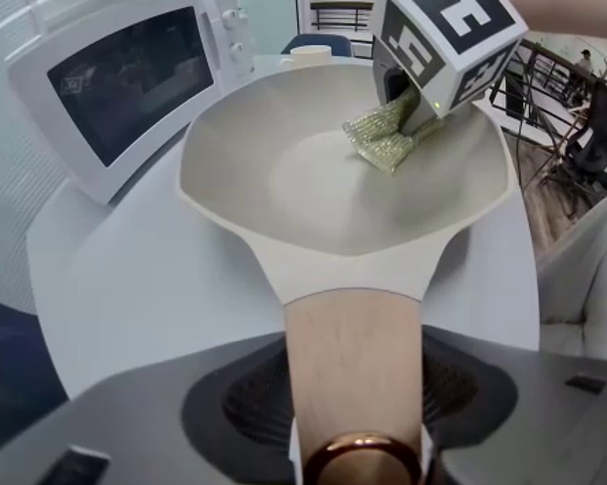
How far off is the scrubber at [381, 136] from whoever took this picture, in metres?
around 0.226 metres
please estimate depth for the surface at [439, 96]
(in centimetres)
around 9.4 centimetres
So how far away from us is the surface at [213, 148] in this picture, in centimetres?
around 19.9 centimetres
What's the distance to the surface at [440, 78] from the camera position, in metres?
around 0.079 metres
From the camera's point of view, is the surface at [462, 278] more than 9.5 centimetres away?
yep
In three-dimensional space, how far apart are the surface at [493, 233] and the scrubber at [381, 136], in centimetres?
around 18.3 centimetres
